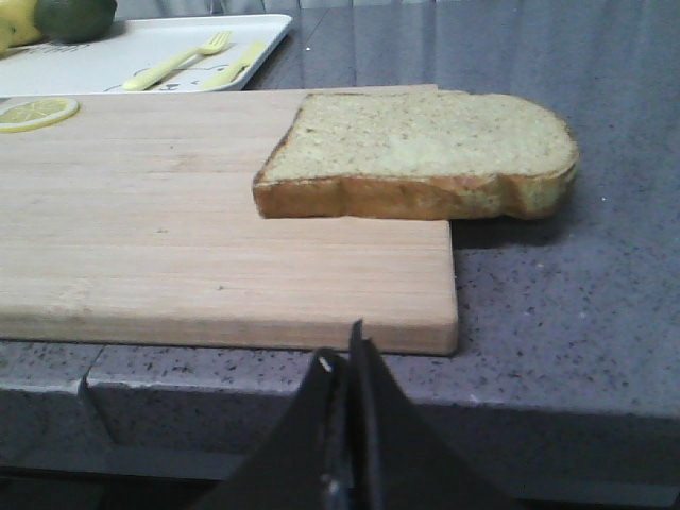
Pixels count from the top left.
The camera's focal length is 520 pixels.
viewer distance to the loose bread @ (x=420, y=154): 24.1 centimetres.
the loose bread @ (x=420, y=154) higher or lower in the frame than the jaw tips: Higher.
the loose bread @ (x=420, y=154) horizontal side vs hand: Right.
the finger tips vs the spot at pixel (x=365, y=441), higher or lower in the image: Higher.
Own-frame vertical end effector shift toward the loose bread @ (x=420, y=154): Up.
